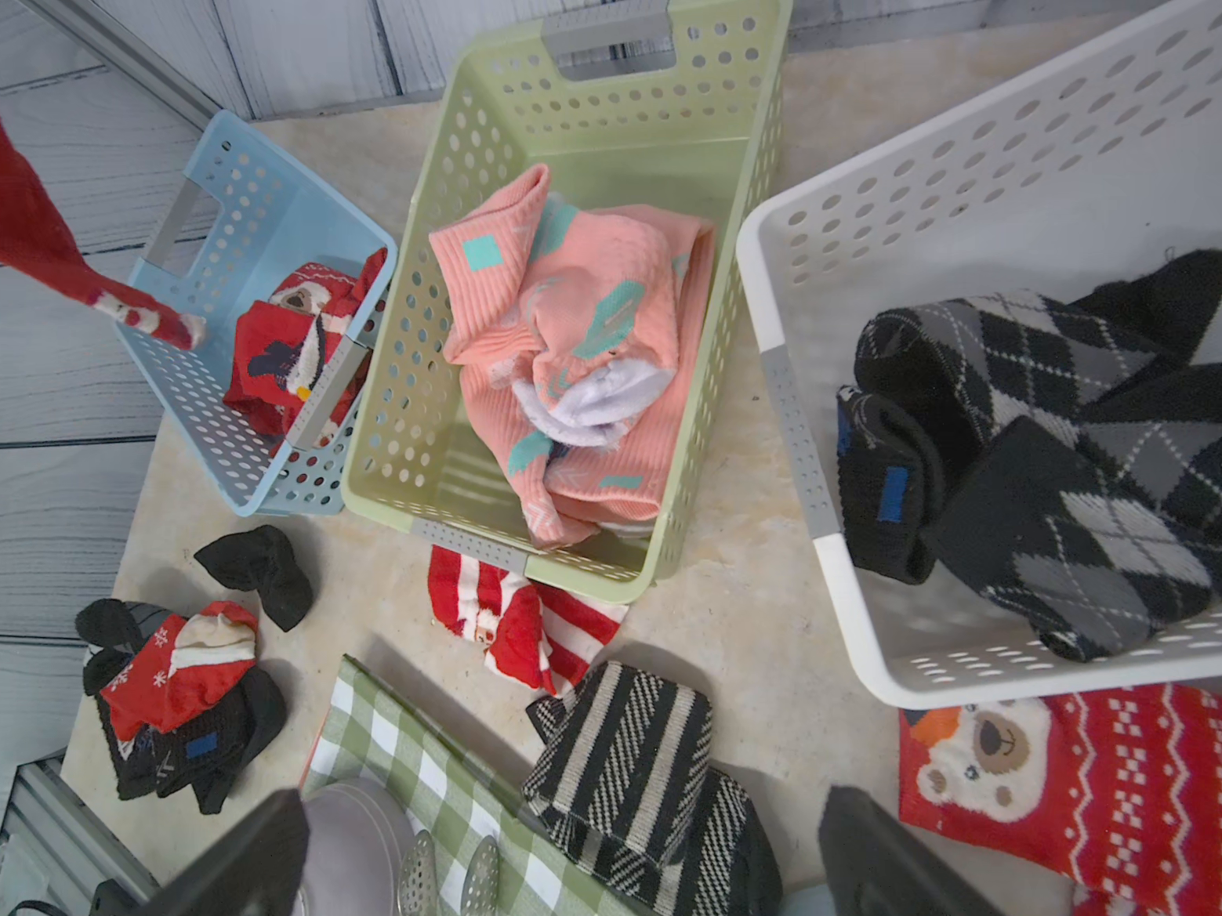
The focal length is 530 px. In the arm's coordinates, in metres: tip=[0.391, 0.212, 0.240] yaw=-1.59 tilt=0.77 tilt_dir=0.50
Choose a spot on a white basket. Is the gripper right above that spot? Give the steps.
White basket: at (1154, 147)
Going straight down, the gripper lands at: (744, 671)
Gap right in the picture: about 0.194 m
Gap up in the picture: about 0.230 m
Picture right, in the arm's axes = (cos(yaw), sin(yaw)) = (cos(-1.59), sin(-1.59)) = (-0.019, -1.000)
Picture up, in the arm's axes = (-sin(yaw), cos(yaw)) = (1.000, -0.019)
Move = gap right * picture right + gap up * picture up = 0.194 * (-0.019, -1.000) + 0.230 * (1.000, -0.019) = (0.226, -0.198) m
New position = tip + move = (0.391, 0.212) + (0.226, -0.198) = (0.617, 0.014) m
Length of the move = sqrt(0.226^2 + (-0.198)^2) = 0.300 m
Lined up (within 0.02 m)? 0.300 >= 0.02, so no
